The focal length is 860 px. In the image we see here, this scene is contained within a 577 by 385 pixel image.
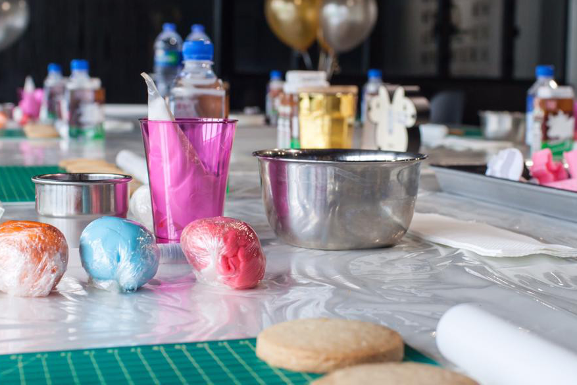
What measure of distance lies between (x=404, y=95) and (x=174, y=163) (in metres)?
0.79

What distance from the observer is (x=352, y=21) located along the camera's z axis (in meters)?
4.40

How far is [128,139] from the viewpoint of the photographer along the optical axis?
2.24m

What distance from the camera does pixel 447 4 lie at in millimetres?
7077

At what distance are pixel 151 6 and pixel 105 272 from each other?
19.5 feet

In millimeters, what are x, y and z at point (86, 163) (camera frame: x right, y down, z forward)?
(-328, -48, 1410)

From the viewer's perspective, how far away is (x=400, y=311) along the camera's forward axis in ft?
1.93

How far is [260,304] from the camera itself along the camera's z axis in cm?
61

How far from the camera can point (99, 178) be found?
813 millimetres

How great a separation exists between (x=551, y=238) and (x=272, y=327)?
18.2 inches

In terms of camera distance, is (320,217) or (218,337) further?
(320,217)

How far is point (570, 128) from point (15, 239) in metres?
1.28

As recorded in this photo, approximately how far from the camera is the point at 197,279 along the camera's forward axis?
68 centimetres

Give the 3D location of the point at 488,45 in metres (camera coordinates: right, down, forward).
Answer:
(1.71, -1.25, 7.29)

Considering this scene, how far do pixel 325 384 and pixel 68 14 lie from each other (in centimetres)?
582

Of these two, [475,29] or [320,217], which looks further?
[475,29]

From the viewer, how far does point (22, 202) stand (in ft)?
3.57

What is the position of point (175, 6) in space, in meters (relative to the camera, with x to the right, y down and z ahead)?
(-0.84, -1.39, 6.45)

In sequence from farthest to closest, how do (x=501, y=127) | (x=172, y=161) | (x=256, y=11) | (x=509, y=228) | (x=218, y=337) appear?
(x=256, y=11) > (x=501, y=127) > (x=509, y=228) > (x=172, y=161) > (x=218, y=337)

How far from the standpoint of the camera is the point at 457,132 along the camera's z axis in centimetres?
271

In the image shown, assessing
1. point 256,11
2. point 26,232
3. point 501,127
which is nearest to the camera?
point 26,232

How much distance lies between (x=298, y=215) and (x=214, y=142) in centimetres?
10

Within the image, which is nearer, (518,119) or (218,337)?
(218,337)
